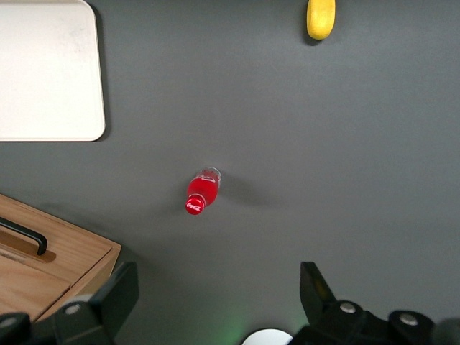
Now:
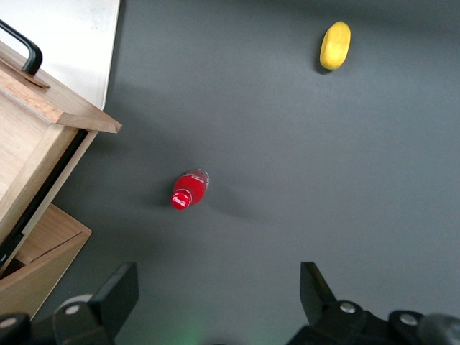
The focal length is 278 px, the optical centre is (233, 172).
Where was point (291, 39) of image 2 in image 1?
[274, 16]
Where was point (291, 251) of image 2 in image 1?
[315, 228]
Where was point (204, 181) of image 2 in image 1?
[215, 179]
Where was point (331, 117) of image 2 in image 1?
[331, 88]
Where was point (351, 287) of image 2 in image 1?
[381, 252]
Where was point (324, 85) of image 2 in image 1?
[317, 56]
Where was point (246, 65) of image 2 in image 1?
[233, 53]
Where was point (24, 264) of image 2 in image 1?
[66, 291]
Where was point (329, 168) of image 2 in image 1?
[338, 140]
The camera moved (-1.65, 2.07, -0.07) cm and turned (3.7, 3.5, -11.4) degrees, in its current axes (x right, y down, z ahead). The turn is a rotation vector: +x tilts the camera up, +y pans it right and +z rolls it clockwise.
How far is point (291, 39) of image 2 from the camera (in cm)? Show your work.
Match in image 1: (274, 16)
Lens distortion: small
Corrected for the turn = (274, 16) rotated by (-3.7, -3.5, 11.4) degrees = (283, 49)
Parallax in y = 49 - 39 = 10 px
Pixels from centre = 49 - 172 = -123 px
Depth = (focal length * move down - pixels from centre * move ahead) / parallax = (278 * 2.07 - (-123) * (-0.07)) / 10 = (575.46 - 8.61) / 10 = 566.85 / 10 = 56.7 cm
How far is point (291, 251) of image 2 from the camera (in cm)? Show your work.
Match in image 1: (315, 228)
Lens distortion: small
Corrected for the turn = (315, 228) rotated by (-3.7, -3.5, 11.4) degrees = (284, 259)
Parallax in y = 259 - 251 = 8 px, too small to triangulate
Estimated depth ~ 61.5 cm
